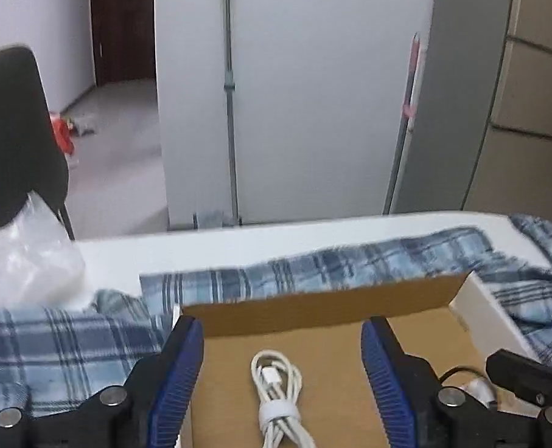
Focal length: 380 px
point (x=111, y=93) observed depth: 337 centimetres
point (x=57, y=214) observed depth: 100 centimetres
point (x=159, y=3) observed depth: 103 centimetres
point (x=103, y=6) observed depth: 306 centimetres
